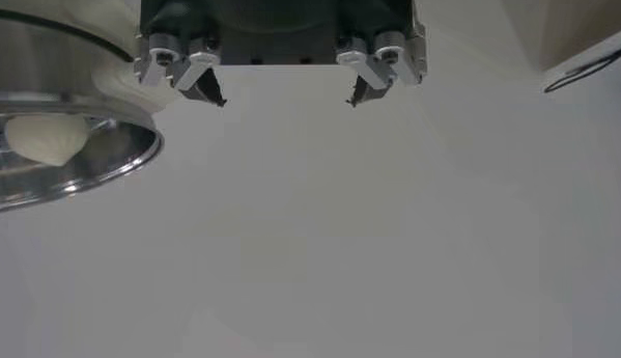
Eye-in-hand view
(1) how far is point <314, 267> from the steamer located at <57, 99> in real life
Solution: About 46.4 cm
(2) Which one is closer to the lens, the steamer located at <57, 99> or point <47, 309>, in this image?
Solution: The steamer located at <57, 99>
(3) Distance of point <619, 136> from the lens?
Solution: About 66.0 cm
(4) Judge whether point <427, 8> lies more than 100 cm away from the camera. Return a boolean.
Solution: False
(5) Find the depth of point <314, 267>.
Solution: About 60.3 cm
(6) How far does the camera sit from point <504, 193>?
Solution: About 63.3 cm
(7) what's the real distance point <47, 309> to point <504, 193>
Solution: About 84.8 cm
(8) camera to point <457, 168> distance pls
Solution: About 63.5 cm
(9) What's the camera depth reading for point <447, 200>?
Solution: About 62.7 cm
